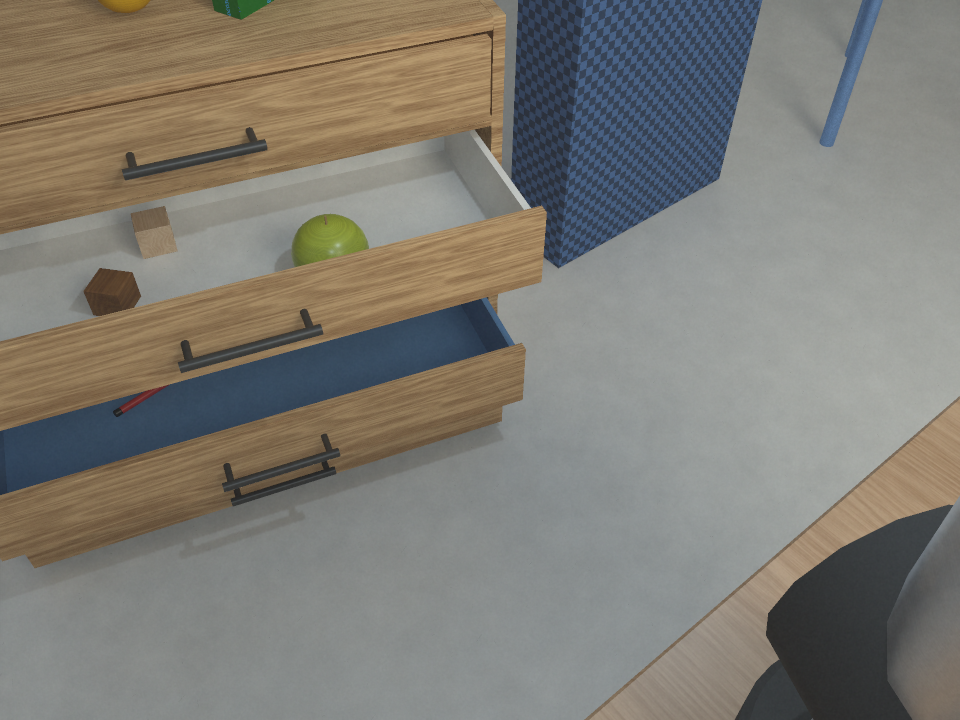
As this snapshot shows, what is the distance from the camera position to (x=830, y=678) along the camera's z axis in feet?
1.04

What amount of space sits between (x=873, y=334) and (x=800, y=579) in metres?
1.24

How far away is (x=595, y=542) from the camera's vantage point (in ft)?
3.88

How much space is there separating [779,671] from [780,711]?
1.9 centimetres

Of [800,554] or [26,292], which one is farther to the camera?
[26,292]

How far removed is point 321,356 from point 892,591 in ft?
3.24

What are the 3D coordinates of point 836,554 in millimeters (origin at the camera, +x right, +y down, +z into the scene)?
(127, 69, 323)

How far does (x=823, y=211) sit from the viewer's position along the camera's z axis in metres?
1.66

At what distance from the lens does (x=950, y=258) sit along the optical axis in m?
1.58

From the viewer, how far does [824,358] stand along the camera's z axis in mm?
1411

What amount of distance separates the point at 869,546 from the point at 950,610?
0.06 m

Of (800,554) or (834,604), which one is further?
(800,554)

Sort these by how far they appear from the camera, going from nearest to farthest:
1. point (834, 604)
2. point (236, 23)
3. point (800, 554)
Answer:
point (834, 604)
point (800, 554)
point (236, 23)

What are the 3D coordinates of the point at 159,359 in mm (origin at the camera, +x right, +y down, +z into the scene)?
(-305, 0, 861)

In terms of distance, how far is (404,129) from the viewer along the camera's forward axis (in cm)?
97.0

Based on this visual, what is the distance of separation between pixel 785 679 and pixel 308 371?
35.03 inches

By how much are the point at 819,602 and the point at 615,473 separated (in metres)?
0.94

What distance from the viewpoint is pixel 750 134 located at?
183.4cm

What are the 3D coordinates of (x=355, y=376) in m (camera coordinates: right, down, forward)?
(-0.165, 0.022, 1.202)

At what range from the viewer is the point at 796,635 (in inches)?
13.09

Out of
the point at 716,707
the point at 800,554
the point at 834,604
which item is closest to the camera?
the point at 834,604

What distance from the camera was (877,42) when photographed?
6.881ft

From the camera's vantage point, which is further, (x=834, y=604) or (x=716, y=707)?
(x=716, y=707)
